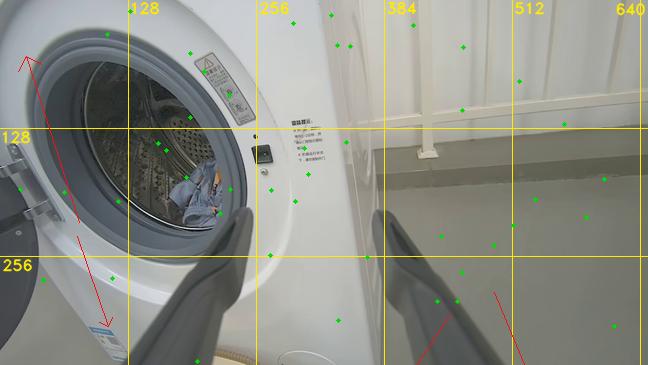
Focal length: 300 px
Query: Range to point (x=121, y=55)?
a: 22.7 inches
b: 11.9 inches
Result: b
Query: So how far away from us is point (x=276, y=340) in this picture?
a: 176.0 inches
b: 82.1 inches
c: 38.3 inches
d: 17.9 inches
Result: d
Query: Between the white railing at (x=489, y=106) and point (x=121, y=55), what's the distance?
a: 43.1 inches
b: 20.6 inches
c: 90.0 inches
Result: a
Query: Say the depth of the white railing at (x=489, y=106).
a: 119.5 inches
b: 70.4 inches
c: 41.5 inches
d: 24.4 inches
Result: c
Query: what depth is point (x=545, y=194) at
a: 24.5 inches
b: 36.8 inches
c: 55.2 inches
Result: b
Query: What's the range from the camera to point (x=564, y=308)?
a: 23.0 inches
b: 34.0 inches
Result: a
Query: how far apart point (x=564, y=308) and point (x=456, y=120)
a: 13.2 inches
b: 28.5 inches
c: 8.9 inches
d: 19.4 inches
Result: b
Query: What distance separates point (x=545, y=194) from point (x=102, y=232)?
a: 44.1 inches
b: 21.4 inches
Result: a
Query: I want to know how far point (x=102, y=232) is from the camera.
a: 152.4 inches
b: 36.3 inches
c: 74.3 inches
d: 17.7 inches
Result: d
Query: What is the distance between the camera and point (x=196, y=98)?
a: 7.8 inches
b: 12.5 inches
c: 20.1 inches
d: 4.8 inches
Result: b
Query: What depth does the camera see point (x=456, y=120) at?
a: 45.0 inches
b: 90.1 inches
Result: a
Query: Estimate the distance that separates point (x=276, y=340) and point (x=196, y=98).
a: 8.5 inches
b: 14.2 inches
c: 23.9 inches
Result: b
